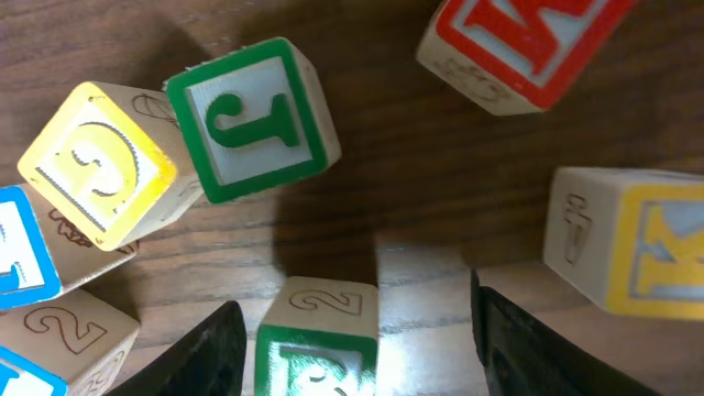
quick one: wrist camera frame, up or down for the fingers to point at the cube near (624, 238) up
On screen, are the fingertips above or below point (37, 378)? above
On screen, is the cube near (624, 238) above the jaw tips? yes
